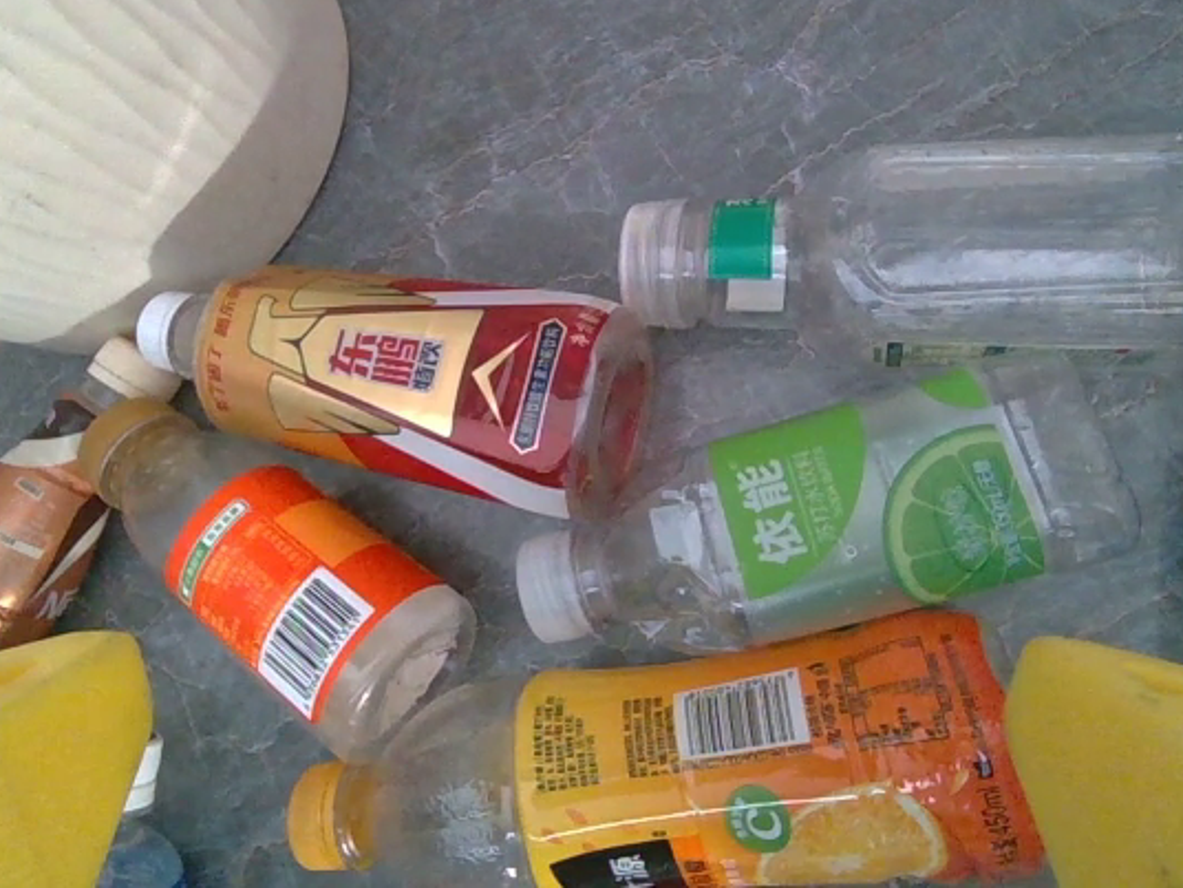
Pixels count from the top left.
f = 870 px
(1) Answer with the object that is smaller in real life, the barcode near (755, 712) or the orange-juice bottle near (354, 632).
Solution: the barcode
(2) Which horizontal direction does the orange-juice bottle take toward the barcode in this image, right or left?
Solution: right
